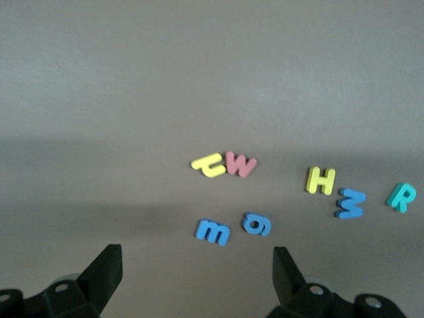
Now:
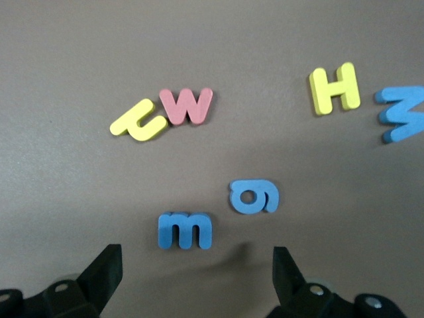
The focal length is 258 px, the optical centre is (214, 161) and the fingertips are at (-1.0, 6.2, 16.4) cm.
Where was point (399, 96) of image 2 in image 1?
[351, 195]
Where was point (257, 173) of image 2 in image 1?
[263, 213]
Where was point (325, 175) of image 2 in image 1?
[298, 224]
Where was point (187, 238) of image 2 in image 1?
[213, 237]
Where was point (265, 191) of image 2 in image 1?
[264, 224]
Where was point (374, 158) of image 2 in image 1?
[327, 222]
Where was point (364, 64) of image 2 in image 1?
[340, 171]
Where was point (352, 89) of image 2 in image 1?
[329, 184]
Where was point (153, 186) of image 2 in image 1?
[204, 203]
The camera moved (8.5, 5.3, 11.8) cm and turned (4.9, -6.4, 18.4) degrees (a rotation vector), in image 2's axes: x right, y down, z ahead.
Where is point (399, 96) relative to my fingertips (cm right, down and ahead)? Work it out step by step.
In image 1: (351, 195)
Lens distortion: small
With the camera's turn undone = (351, 195) rotated by (-4.9, 6.4, -18.4) degrees = (399, 167)
Parallax in y = 167 − 96 = 71 px
Pixels from centre = 167 − 161 = 6 px
Depth = (focal length × move down − pixels from centre × move ahead) ÷ parallax = (258 × 5.3 − 6 × 11.8) ÷ 71 = (1367.4 − 70.8) ÷ 71 = 1296.6 ÷ 71 = 18.3 cm
Right of the camera ≈ 13.3 cm
Down from the camera ≈ -4.7 cm
From the fingertips = (right, down, depth) − fingertips = (13.3, -4.7, 18.3) − (-1.0, 6.2, 16.4) = (14.3, -10.9, 1.9) cm
Between the fingers? no
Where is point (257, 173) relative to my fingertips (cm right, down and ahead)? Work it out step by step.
In image 1: (263, 213)
Lens distortion: small
With the camera's turn undone = (263, 213) rotated by (-4.9, 6.4, -18.4) degrees = (313, 214)
Parallax in x = 313 − 257 = 56 px
Pixels from centre = 313 − 214 = 99 px
Depth = (focal length × move right − pixels from centre × move ahead) ÷ parallax = (258 × 8.5 − 99 × 11.8) ÷ 56 = (2193 − 1168.2) ÷ 56 = 1024.8 ÷ 56 = 18.3 cm
Right of the camera = (x − centre x) × depth ÷ focal length = (257 − 214) × 18.3 ÷ 258 = 3.0 cm
Down from the camera = (y − centre y) × depth ÷ focal length = (173 − 161) × 18.3 ÷ 258 = 0.9 cm
From the fingertips = (right, down, depth) − fingertips = (3.0, 0.9, 18.3) − (-1.0, 6.2, 16.4) = (4.0, -5.3, 1.9) cm
Between the fingers? no
